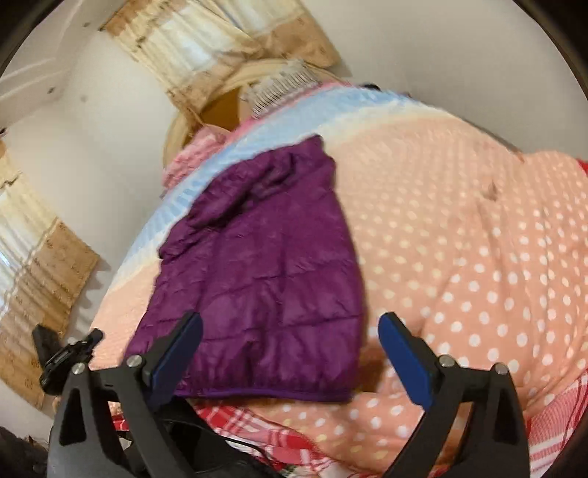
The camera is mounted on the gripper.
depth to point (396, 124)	37 cm
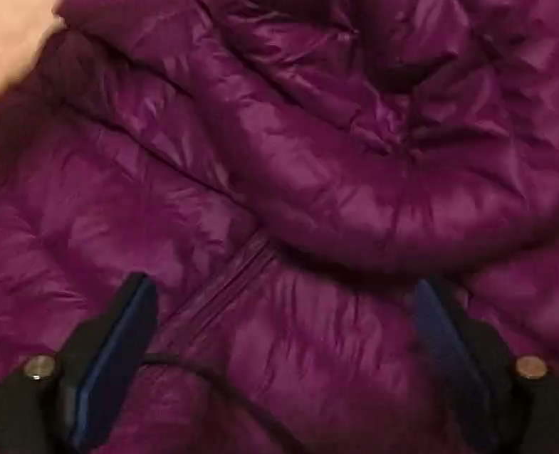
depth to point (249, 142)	17 cm
